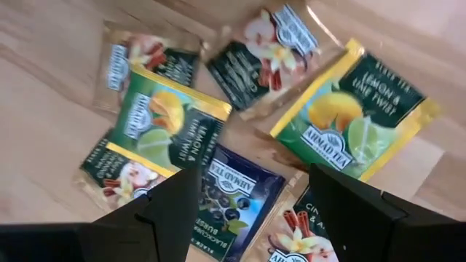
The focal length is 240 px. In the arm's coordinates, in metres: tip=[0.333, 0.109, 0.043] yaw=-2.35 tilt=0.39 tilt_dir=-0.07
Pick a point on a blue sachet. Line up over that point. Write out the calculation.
Blue sachet: pixel (233, 193)
Spot straight below the gripper: (273, 154)
Offset right in the picture ≈ -0.026 m
Offset up in the picture ≈ -0.027 m
Picture right, in the arm's axes = (cos(yaw), sin(yaw)) = (cos(-2.35), sin(-2.35)) = (-0.703, -0.711)
Picture up, in the arm's axes = (-sin(yaw), cos(yaw)) = (0.711, -0.703)
Move = offset right × picture right + offset up × picture up = -0.026 × (-0.703, -0.711) + (-0.027) × (0.711, -0.703) = (-0.001, 0.037) m
New position = tip + move = (0.333, 0.109) + (-0.001, 0.037) = (0.332, 0.146) m
Length of the move = √((-0.001)² + 0.037²) = 0.037 m
Lined up to begin with (within 0.02 m)? 0.037 ≥ 0.02, so no
